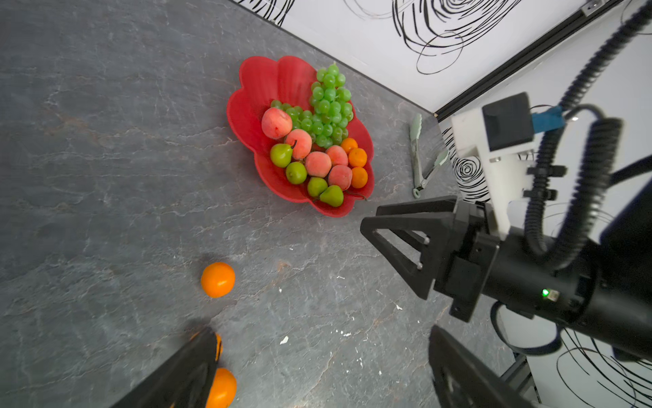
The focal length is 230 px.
<question>If I want the fingers aimed exactly at the red scalloped fruit bowl at pixel (253, 102), how do I shift them without going forward? (Unit: centimeters) No need to be exact. Return JSON. Positive means left and down.</question>
<answer>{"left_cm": 10, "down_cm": -6}</answer>
<question>By how much should the gripper move forward to bring its tips level with the red scalloped fruit bowl at pixel (253, 102)? (Unit: centimeters) No need to be exact. Return JSON.</question>
<answer>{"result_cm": 29}</answer>
